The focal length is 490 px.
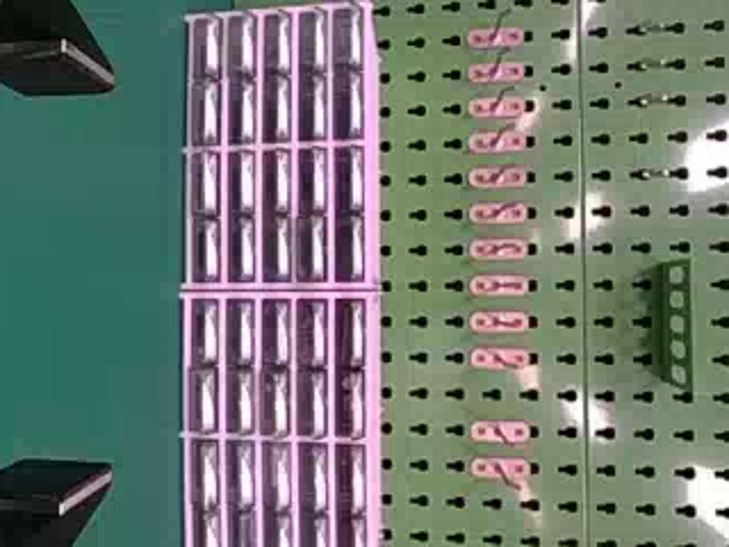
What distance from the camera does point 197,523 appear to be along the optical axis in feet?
1.81

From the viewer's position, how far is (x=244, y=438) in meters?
0.55

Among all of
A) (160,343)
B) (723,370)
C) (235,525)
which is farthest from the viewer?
(723,370)

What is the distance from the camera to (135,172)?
0.47 meters

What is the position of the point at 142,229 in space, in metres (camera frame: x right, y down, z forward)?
(-0.224, -0.045, 0.489)

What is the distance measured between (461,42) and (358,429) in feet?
1.79

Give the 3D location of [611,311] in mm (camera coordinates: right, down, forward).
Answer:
(332, 51, 667)

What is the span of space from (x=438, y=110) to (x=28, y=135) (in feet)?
1.69

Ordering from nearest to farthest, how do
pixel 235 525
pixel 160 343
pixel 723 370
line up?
1. pixel 160 343
2. pixel 235 525
3. pixel 723 370

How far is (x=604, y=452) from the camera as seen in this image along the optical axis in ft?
2.16

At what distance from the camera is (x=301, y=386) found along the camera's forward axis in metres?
0.55

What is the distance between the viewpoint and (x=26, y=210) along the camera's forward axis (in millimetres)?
340

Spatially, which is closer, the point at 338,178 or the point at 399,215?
the point at 338,178

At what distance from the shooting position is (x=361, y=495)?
535mm

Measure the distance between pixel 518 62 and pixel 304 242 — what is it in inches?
16.03

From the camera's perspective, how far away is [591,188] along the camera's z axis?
26.61 inches

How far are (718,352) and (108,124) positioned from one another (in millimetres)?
765

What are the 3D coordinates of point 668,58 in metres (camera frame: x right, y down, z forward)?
(0.412, -0.292, 0.672)

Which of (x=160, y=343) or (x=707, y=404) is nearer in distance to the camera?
(x=160, y=343)

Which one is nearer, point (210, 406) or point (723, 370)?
point (210, 406)

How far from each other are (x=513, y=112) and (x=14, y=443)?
2.193 feet

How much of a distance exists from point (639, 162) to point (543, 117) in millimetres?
142

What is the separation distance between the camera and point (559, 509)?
2.171 ft
